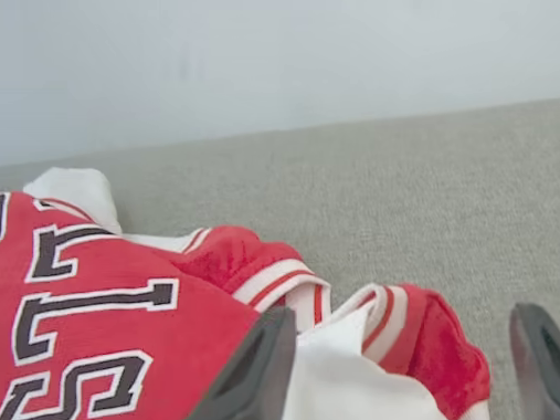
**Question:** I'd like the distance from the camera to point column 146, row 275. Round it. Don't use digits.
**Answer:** Twenty-three centimetres

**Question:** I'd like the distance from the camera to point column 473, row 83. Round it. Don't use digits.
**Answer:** Fifty-six centimetres

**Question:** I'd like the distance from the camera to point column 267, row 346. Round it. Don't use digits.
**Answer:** Ten centimetres

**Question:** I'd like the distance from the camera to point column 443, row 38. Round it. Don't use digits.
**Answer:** Fifty-four centimetres

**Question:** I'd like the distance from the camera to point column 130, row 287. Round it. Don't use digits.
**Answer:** Twenty-three centimetres

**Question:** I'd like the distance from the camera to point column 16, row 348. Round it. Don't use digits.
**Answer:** Twenty-three centimetres

